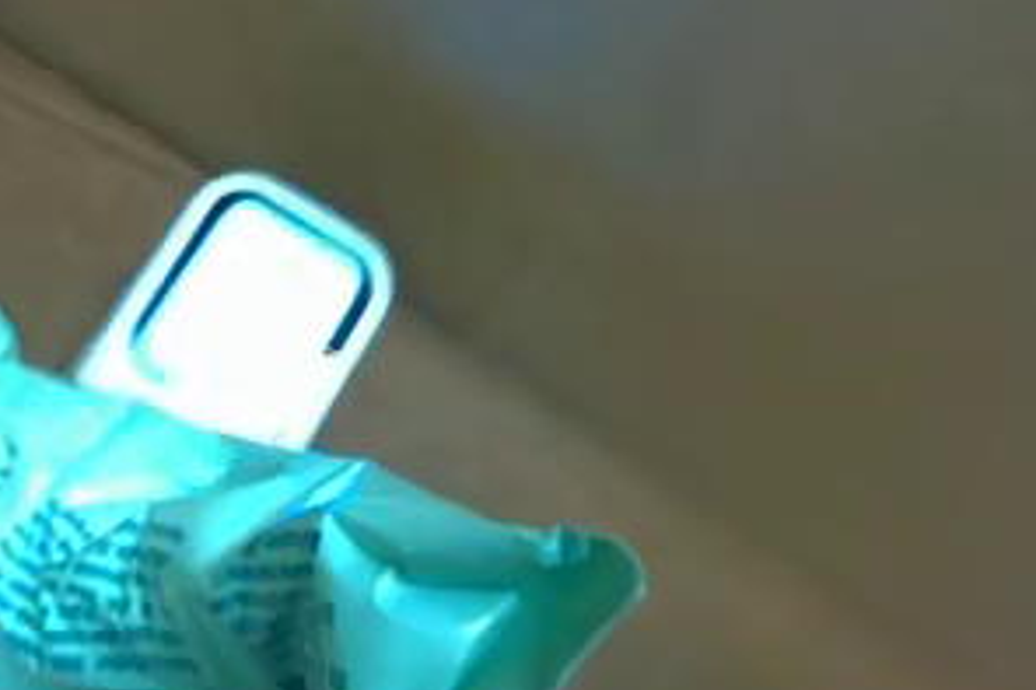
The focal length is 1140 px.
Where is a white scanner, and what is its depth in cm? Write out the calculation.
Location: (250, 292)
Opposite edges: (148, 258), (346, 384)
Size in pixels = √((346 - 148)² + (384 - 258)²) = 235 px
True size ≈ 9.2 cm
Distance from the camera = focal length × true size / size in pixels = 1140 × 9.2 / 235 = 44.6 cm
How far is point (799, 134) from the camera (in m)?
0.414
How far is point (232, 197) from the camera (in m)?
0.454
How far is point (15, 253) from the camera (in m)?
0.511
